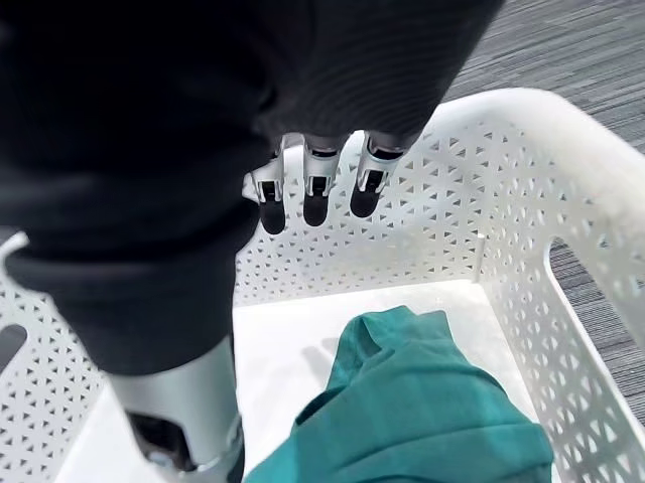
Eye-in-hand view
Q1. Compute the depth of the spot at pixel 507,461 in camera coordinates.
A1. Around 5.0 in

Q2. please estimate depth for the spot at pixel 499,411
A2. Around 5.9 in

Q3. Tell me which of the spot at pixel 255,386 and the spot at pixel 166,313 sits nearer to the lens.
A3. The spot at pixel 166,313

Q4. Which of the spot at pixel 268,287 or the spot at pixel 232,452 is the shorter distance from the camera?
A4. The spot at pixel 232,452

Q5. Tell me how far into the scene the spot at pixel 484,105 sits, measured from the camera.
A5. Around 6.8 in

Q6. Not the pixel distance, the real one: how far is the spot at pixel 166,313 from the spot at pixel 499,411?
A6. Around 6.5 in

